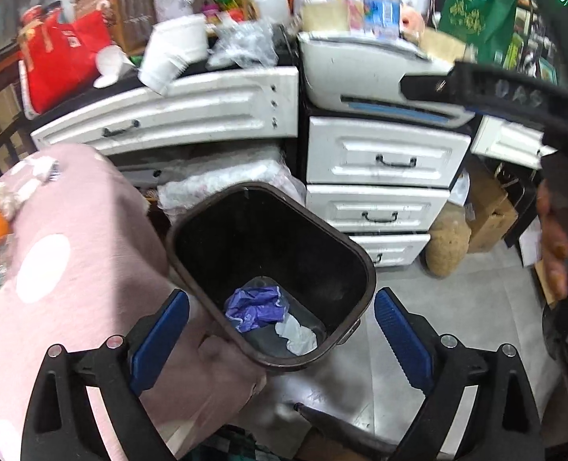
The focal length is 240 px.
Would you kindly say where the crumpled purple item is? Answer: The crumpled purple item is inside the black bin, next to a crumpled white piece.
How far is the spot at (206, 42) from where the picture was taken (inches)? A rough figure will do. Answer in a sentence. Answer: It's about 14 inches away.
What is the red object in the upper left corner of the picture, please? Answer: A red bag
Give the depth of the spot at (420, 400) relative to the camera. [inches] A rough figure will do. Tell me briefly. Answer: 23 inches or so.
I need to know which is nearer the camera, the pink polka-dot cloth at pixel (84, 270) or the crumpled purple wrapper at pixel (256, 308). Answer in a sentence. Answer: The closer one is the pink polka-dot cloth.
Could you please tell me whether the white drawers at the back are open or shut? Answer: They are shut.
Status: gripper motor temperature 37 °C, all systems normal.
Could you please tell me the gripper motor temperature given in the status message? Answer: 37 °C
